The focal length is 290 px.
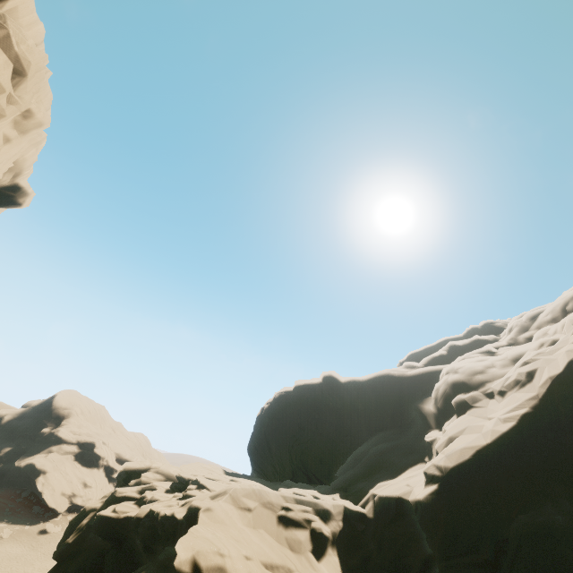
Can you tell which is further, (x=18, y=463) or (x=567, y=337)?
(x=18, y=463)

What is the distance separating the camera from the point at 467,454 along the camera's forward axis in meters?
14.5

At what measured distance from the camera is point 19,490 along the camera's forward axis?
53812mm

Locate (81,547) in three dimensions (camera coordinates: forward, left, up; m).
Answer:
(17.28, 12.39, -15.74)

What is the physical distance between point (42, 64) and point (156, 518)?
31.6 meters

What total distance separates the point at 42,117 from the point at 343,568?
119ft

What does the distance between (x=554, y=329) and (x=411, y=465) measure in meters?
15.8

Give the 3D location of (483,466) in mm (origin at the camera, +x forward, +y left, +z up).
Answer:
(13984, -9636, -8806)

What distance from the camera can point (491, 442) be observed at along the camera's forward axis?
1455cm

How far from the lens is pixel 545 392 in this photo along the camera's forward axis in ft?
50.9

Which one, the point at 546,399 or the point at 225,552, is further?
the point at 546,399

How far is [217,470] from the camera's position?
27578mm

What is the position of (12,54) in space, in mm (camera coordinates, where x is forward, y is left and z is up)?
(19094, 18288, 15484)

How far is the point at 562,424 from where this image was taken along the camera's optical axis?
1444 cm

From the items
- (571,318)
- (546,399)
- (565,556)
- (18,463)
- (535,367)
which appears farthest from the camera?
(18,463)

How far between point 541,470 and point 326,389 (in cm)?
2306

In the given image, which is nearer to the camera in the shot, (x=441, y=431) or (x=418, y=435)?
(x=441, y=431)

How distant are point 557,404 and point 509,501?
606cm

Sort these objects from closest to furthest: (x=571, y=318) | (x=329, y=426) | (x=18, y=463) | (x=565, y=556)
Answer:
1. (x=565, y=556)
2. (x=571, y=318)
3. (x=329, y=426)
4. (x=18, y=463)

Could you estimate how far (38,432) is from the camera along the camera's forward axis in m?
66.3

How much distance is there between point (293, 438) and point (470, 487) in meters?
23.3

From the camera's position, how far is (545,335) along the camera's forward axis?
2358 cm

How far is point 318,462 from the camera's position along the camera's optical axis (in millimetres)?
30672
